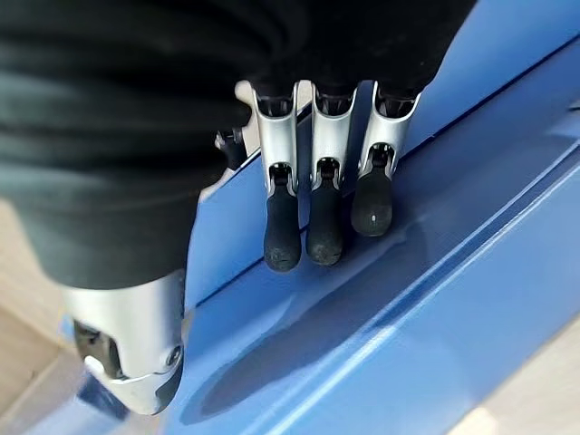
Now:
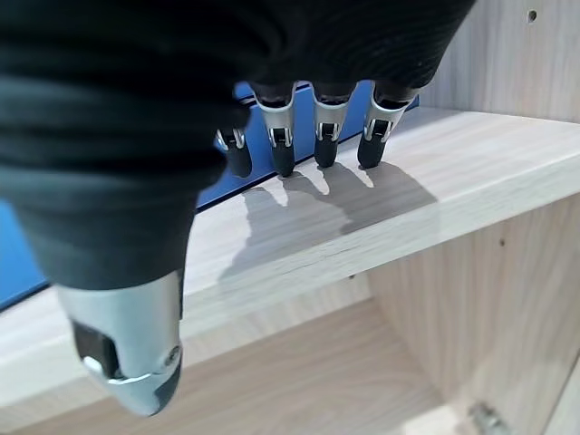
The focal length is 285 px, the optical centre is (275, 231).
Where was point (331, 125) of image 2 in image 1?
moved
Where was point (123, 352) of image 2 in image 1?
on the gripper
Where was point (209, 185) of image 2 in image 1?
on the gripper
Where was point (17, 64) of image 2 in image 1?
on the gripper
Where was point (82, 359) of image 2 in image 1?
on the gripper
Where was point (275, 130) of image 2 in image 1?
moved
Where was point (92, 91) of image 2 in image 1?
on the gripper
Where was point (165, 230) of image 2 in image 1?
on the gripper
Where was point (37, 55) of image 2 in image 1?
on the gripper
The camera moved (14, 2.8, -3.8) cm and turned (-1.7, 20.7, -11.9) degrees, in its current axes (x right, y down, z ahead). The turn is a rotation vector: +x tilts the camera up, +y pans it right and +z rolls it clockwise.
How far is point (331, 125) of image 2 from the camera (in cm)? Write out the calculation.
In image 1: it moved, so can't triangulate
Estimated depth ≈ 14.8 cm
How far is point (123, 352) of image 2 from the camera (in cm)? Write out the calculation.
In image 1: it moves with the camera, so can't triangulate
Estimated depth ≈ 7.1 cm
